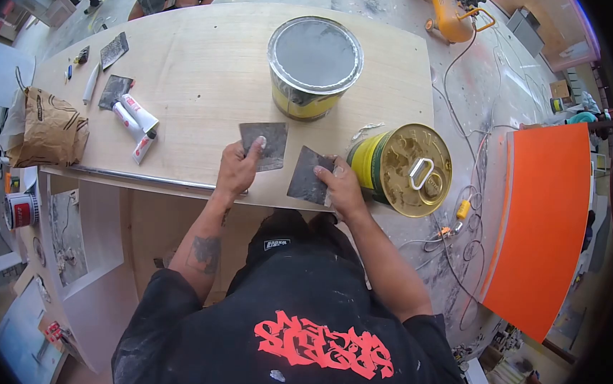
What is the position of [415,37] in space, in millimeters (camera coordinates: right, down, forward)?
(371, -498, 521)

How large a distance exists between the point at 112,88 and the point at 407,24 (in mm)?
2099

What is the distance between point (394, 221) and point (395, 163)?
1.264 m

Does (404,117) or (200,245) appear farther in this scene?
(404,117)

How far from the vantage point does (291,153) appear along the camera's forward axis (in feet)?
1.694

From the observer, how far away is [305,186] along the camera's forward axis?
45.8 cm

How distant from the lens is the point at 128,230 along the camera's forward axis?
1144 millimetres

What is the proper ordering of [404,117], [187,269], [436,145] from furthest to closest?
[404,117] > [436,145] > [187,269]

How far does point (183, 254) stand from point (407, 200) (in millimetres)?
397

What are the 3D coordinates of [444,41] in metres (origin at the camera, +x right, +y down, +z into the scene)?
(1.333, -1.372, 1.390)

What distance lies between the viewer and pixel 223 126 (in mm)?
491

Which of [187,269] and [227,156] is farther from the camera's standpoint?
[227,156]

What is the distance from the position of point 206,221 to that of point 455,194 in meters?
1.933

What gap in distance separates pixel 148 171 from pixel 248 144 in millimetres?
327

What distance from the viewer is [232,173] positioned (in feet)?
1.193

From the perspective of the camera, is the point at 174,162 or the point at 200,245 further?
the point at 174,162

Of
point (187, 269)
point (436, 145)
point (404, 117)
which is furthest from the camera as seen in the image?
point (404, 117)

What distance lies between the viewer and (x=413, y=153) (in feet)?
1.143

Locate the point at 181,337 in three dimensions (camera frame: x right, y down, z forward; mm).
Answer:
(-123, 152, 160)

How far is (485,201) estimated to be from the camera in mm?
1665

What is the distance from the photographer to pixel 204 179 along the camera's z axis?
0.502 meters

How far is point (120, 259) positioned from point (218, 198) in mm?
1455

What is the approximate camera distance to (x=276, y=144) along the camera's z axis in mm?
432
